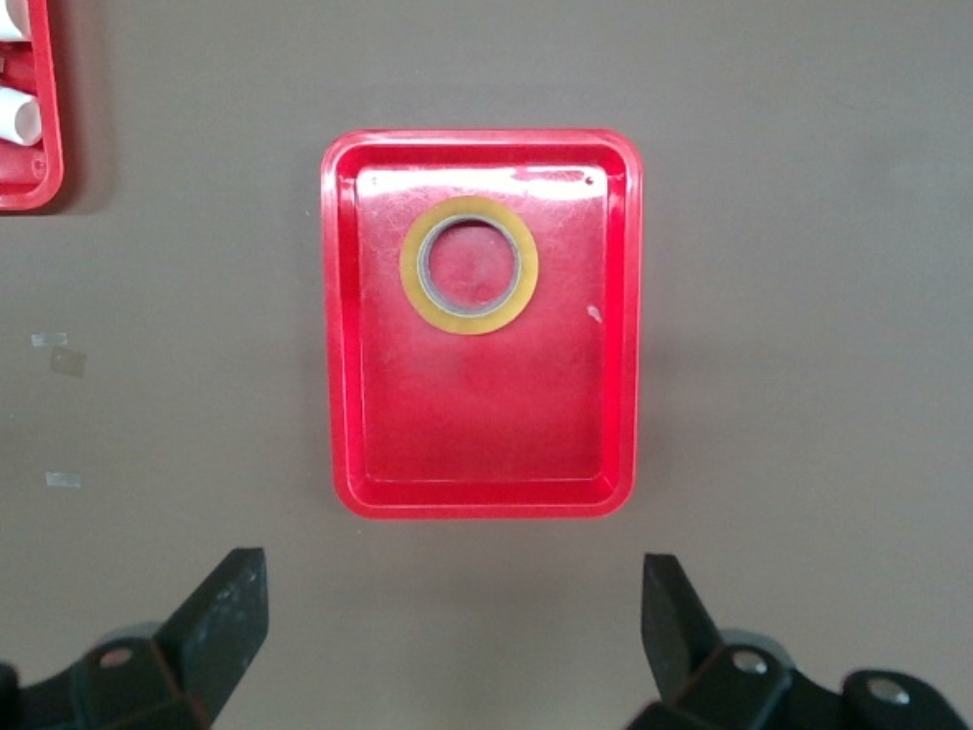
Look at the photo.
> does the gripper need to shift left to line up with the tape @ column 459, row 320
yes
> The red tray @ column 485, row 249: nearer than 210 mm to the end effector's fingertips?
no
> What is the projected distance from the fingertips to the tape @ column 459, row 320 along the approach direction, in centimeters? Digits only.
38.2
